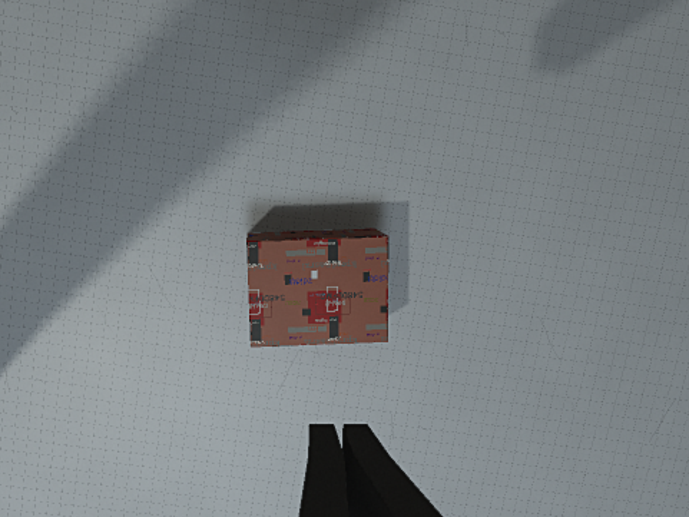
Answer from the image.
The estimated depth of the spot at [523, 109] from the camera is 17.3 in.
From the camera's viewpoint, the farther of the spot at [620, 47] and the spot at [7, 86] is the spot at [620, 47].
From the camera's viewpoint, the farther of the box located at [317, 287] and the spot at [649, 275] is the spot at [649, 275].
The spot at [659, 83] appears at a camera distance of 17.9 in.
